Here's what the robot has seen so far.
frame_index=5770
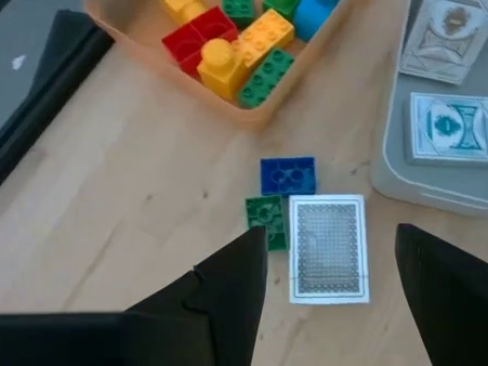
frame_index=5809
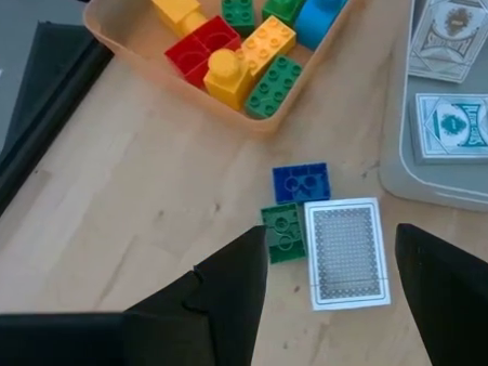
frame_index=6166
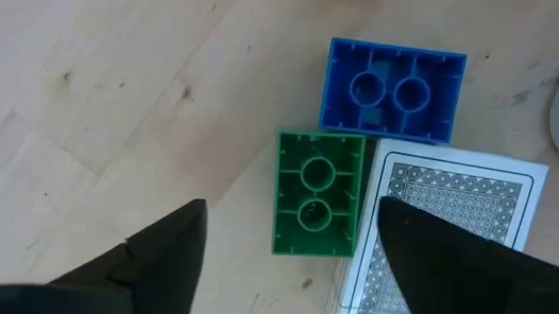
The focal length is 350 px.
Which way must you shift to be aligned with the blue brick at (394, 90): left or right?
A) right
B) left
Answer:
A
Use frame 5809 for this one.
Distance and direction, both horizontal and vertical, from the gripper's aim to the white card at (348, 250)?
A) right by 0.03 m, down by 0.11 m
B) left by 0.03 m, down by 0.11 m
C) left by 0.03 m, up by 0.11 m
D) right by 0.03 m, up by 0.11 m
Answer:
A
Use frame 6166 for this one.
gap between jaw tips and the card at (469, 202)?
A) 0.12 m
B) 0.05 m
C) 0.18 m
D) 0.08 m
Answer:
D
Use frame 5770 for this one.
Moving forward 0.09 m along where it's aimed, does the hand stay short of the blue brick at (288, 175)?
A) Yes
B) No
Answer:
A
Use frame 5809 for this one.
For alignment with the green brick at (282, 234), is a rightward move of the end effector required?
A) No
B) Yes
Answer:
A
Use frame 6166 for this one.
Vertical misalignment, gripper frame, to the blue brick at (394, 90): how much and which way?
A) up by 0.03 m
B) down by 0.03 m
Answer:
A
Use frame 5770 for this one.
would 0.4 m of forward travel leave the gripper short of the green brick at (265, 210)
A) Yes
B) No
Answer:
B
